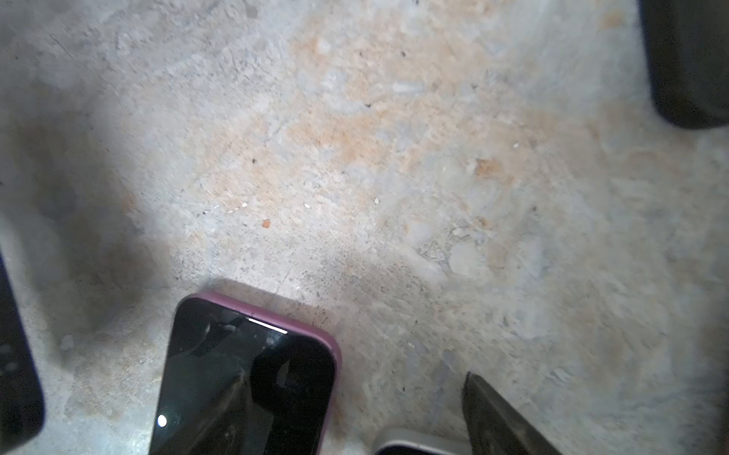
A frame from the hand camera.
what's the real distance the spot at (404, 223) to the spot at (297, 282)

approx 4.9 centimeters

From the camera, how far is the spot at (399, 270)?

Estimated at 10.0 centimeters.

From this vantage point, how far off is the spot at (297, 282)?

10.6 centimeters.

